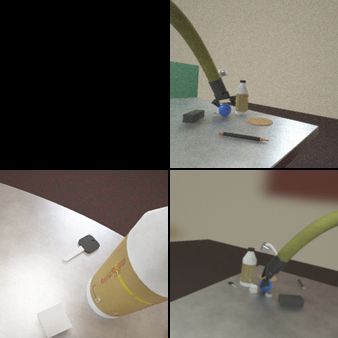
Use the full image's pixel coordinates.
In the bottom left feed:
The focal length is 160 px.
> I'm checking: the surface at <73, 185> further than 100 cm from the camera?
yes
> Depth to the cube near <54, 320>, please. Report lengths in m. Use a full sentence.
The z-distance from the camera to the cube near <54, 320> is 0.141 m.
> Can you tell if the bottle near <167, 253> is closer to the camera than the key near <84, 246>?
yes
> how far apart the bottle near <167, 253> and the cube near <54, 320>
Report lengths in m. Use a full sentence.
The estimated distance from the cube near <54, 320> to the bottle near <167, 253> is 0.114 m.
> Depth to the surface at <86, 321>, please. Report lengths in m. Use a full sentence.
The camera is separated from the surface at <86, 321> by 0.173 m.
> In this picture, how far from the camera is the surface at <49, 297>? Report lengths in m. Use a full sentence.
The camera is separated from the surface at <49, 297> by 0.176 m.
